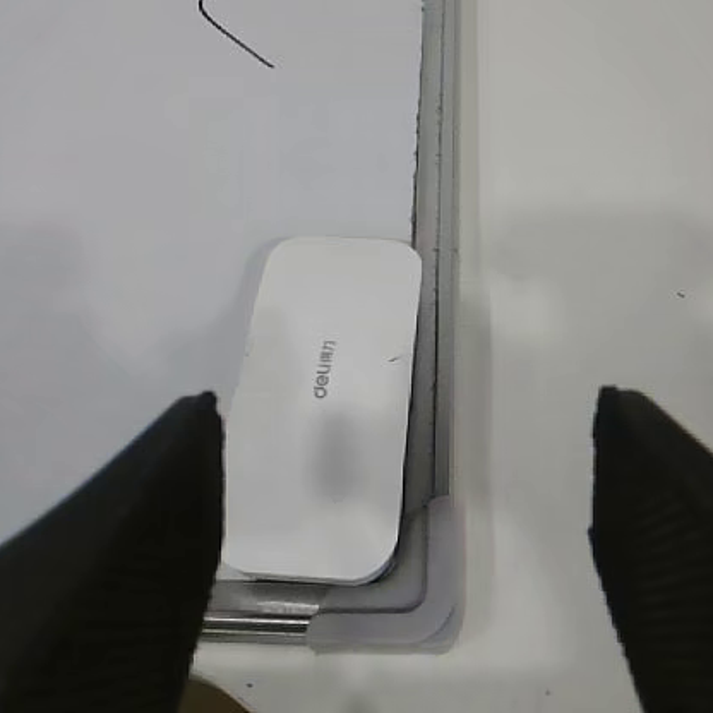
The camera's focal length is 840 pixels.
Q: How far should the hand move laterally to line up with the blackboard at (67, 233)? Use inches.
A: Left 5.7 inches.
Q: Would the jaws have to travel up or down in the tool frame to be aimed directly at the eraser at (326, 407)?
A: Down.
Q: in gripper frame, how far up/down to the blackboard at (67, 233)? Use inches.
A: Down 2.7 inches.
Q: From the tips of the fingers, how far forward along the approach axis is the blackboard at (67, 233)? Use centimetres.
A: Around 25.4 centimetres.
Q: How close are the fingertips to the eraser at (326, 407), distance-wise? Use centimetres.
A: Around 17.3 centimetres.
